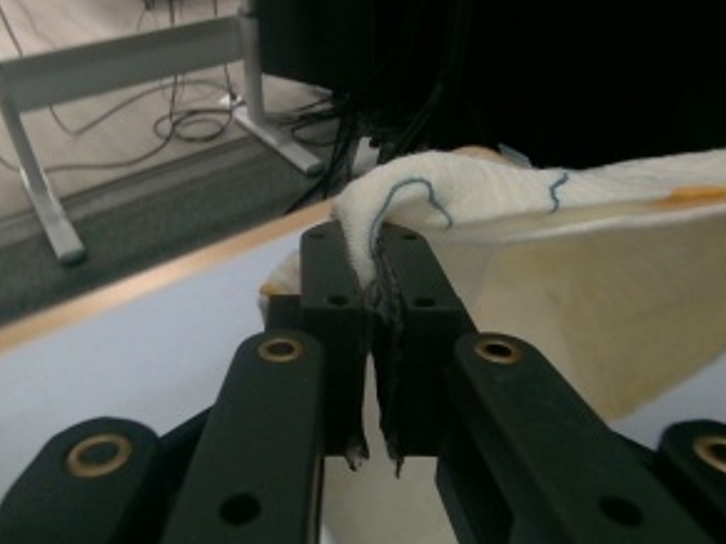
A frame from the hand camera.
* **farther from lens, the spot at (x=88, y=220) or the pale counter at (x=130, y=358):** The spot at (x=88, y=220).
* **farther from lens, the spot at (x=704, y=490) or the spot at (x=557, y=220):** The spot at (x=557, y=220).
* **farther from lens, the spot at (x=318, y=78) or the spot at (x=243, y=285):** The spot at (x=318, y=78).
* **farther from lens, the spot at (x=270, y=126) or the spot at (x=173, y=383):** The spot at (x=270, y=126).
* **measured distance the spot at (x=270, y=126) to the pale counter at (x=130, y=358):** 167.2 centimetres.
